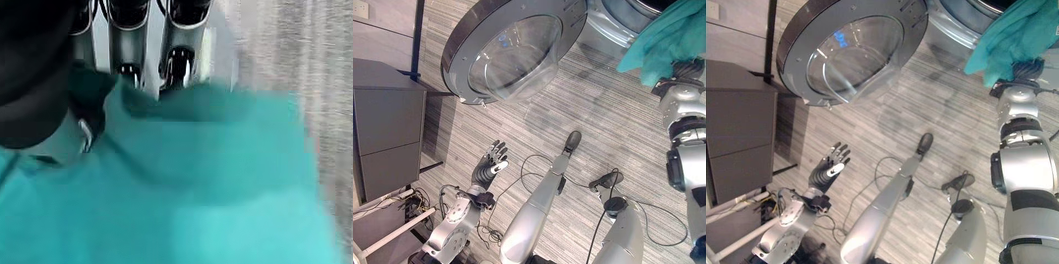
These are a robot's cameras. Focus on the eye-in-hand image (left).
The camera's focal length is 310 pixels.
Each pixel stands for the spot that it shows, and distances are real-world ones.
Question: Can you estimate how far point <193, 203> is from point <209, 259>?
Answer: About 2.0 centimetres, straight-line.

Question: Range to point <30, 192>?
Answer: That's 10.4 centimetres.

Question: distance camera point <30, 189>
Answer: It's roughly 10.4 centimetres from the lens.

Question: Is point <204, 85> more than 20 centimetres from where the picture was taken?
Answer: no

